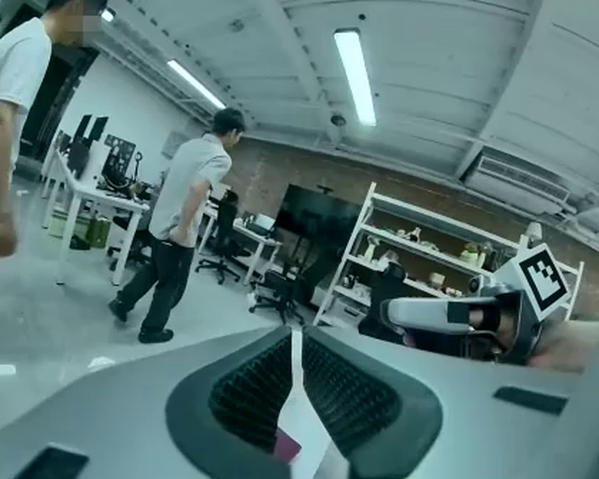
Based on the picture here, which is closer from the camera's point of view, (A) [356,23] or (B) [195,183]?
(B) [195,183]

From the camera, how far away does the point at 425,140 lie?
2746 mm

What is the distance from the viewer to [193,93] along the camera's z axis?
367.3 cm

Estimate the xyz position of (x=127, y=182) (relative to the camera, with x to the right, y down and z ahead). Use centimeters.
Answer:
(-130.3, -41.0, 135.6)

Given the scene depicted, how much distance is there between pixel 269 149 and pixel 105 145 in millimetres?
3512

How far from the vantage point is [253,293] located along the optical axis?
2.946 meters

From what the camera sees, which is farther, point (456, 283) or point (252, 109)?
point (252, 109)

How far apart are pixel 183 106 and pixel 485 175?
5877mm

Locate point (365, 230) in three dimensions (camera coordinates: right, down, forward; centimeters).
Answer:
(89.5, -11.1, 288.3)

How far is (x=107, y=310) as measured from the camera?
1280 millimetres

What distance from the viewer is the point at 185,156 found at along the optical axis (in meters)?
1.082

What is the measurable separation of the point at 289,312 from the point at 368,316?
129.6cm

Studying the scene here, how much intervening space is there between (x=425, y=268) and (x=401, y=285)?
96.8 cm

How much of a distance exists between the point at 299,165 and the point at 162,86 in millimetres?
3414

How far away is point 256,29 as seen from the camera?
1797 millimetres

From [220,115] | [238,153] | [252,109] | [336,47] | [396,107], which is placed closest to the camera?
[220,115]

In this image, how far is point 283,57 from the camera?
86.12 inches

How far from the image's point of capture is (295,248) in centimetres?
346.3

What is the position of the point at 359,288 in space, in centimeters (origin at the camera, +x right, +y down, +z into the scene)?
(82.4, 67.7, 292.4)

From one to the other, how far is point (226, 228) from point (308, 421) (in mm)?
2416

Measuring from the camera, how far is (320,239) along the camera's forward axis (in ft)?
10.538

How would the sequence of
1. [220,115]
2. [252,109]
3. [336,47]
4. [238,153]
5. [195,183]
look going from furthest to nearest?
[238,153] > [252,109] > [336,47] > [220,115] > [195,183]

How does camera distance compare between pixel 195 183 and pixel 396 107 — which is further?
pixel 396 107
